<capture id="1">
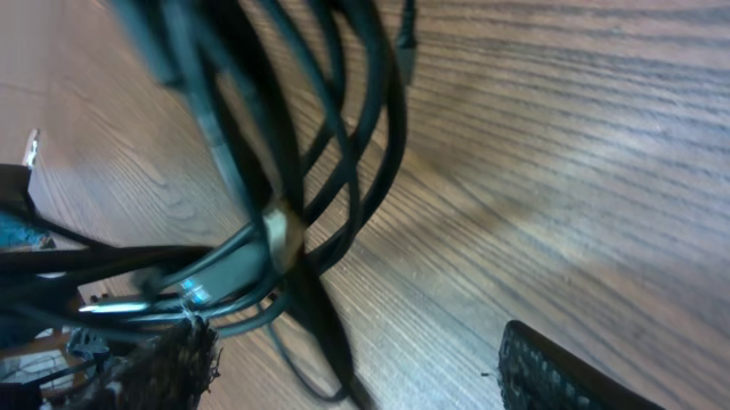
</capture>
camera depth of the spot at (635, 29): 0.174 m.
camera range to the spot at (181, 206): 0.398 m.
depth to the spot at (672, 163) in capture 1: 0.166 m.
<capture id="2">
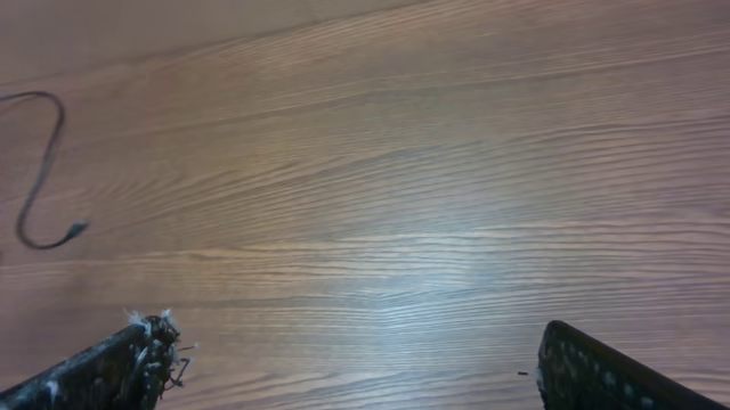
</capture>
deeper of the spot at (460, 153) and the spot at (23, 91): The spot at (23, 91).
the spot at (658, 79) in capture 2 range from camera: 0.468 m.
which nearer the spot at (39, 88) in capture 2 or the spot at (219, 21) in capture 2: The spot at (219, 21) in capture 2.
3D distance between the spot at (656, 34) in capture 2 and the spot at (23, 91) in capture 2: 1.088 m.
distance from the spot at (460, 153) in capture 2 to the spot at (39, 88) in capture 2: 0.811 m.
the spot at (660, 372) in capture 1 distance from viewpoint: 0.166 m.
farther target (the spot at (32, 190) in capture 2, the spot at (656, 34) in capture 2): The spot at (32, 190) in capture 2.
